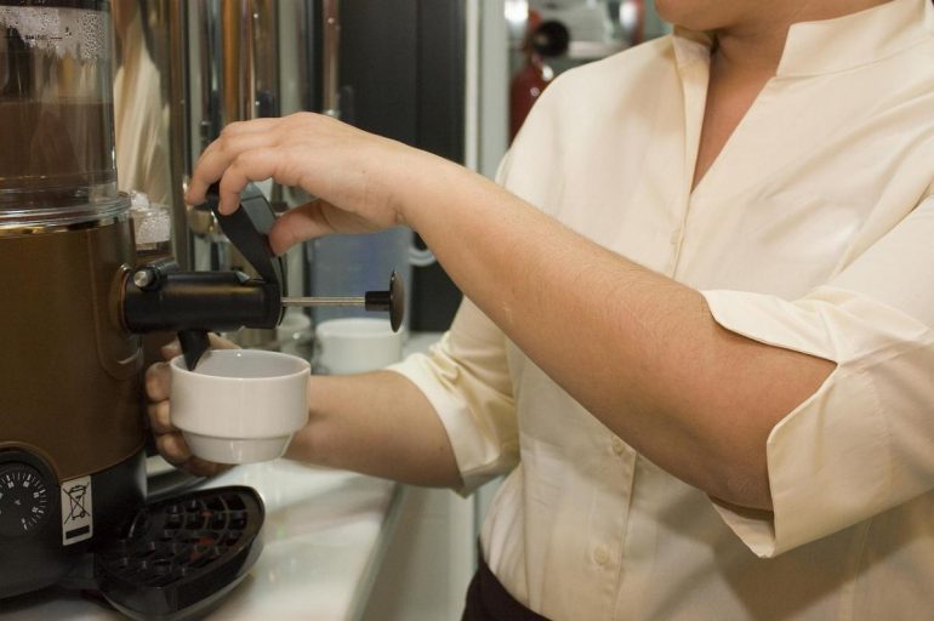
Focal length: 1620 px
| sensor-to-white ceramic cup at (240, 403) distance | 99.5 cm |
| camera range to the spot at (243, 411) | 99.6 cm |
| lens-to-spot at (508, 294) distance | 98.0 cm |
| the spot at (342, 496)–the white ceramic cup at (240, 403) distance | 23.7 cm |
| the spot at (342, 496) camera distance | 121.2 cm |
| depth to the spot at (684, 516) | 109.9 cm |
